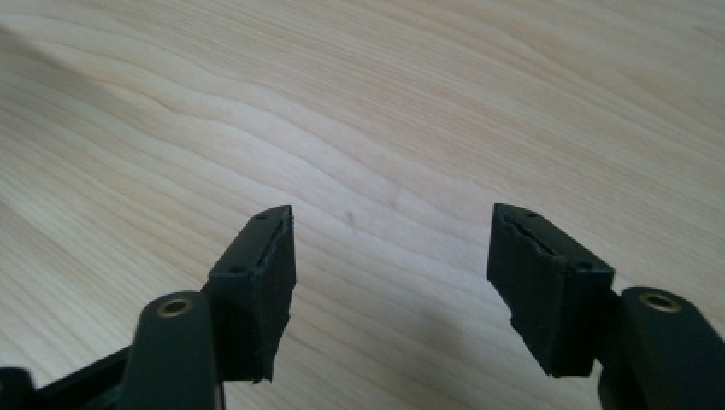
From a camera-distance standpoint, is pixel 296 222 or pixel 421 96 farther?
pixel 421 96

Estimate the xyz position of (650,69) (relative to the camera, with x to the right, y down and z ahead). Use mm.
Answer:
(147, -69, 187)

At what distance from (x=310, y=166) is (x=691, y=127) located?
0.176 meters

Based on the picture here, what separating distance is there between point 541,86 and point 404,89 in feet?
0.220

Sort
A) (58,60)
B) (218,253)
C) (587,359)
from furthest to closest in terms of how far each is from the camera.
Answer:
(58,60) > (218,253) > (587,359)

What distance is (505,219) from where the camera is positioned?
3.55 inches

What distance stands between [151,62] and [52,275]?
0.356ft

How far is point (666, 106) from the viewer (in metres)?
0.176

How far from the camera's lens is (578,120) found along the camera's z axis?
0.560 feet

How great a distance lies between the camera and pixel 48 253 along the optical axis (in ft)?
0.444

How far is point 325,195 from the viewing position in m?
0.149

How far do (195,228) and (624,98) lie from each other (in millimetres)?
203

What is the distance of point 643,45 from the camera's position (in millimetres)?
195

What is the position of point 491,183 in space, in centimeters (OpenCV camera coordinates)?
(5.4, -0.9, 15.4)

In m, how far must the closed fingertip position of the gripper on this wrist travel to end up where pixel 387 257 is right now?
0.028

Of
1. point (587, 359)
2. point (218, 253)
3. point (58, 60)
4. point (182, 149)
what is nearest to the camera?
point (587, 359)

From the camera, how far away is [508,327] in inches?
4.97

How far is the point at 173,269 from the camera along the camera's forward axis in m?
0.134

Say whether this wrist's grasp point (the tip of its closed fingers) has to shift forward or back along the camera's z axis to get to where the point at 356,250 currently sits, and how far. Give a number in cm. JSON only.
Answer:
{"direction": "forward", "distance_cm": 2.6}

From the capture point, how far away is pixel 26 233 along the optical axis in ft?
0.455

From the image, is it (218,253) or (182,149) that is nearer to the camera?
(218,253)

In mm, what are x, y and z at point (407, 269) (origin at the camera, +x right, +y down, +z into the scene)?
(17, 23, 135)

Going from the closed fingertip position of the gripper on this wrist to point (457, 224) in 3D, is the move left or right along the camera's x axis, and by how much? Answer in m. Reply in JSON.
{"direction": "right", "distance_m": 0.028}

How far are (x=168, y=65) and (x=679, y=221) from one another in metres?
0.237

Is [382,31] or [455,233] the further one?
[382,31]

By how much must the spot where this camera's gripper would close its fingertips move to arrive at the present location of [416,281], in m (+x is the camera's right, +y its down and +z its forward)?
(0.011, 0.021, 0.021)

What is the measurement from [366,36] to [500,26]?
7.3 cm
